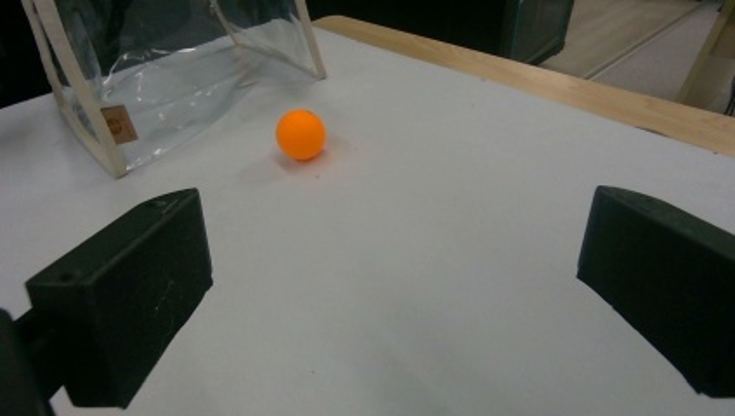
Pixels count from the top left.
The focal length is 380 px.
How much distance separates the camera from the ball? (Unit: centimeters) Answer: About 29.4 centimetres.
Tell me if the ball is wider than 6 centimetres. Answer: No.
